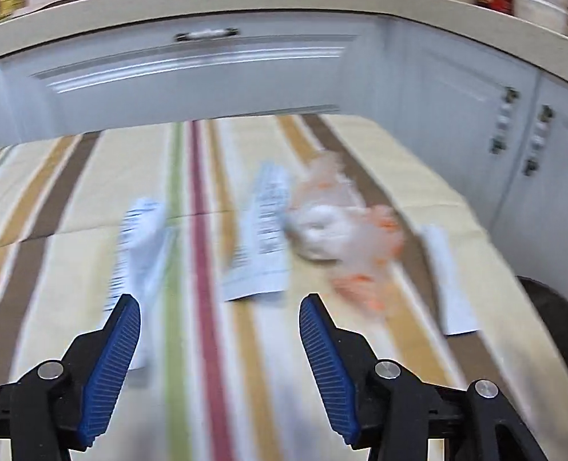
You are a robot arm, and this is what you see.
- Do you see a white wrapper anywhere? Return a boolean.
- True
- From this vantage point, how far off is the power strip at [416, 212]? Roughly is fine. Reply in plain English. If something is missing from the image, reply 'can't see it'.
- can't see it
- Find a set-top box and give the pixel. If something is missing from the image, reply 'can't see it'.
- can't see it
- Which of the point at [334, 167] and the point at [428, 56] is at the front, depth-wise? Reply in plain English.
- Looks like the point at [334, 167].
